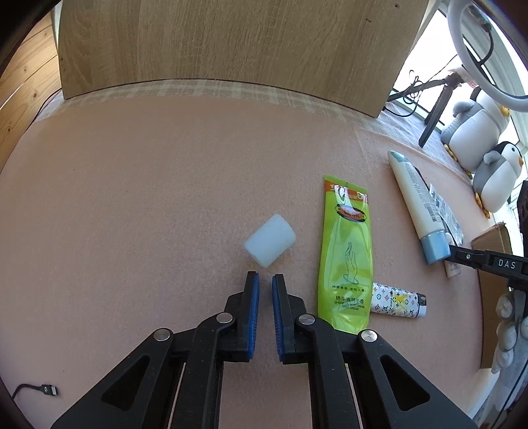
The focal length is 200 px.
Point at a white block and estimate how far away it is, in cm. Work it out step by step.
Position in the image: (269, 239)
Endpoints: (252, 258), (288, 224)
Size in the image = sqrt((288 - 252)^2 + (258 - 224)^2) = 50 px
Actual size ≈ 3.2 cm
Distance from the camera = focal length * actual size / size in the image = 200 * 3.2 / 50 = 12.8 cm
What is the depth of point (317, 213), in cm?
16.0
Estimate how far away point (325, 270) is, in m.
0.13
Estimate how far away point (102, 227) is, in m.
0.12
